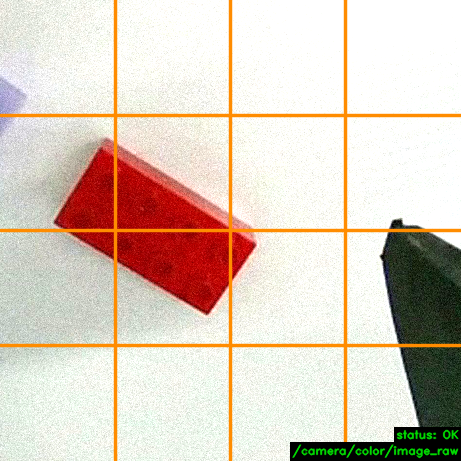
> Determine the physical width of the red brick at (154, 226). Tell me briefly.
I'd put it at 3.5cm.
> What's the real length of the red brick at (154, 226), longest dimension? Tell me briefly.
It comes to about 6.4cm.
